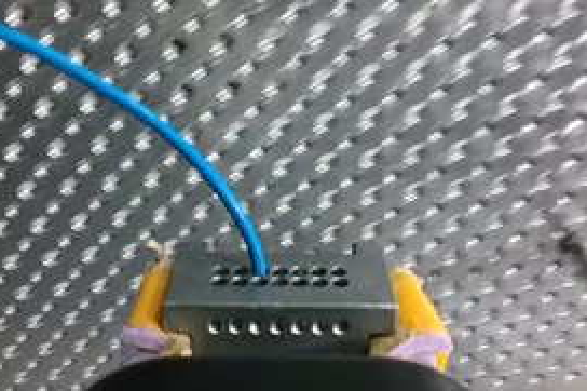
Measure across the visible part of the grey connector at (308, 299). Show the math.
Physical size ≈ 4.1 cm
Endpoints: (162, 299), (393, 299)
Size in the image = 393 - 162 = 231 px
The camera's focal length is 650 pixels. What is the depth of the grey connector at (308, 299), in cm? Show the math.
Distance = focal length · physical size / size in the image = 650 · 4.1 / 231 = 11.5 cm
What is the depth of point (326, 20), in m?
0.26
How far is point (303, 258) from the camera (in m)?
0.13
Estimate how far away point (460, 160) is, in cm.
29.7
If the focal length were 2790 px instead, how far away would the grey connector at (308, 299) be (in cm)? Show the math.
Distance = focal length · physical size / size in the image = 2790 · 4.1 / 231 = 49.5 cm
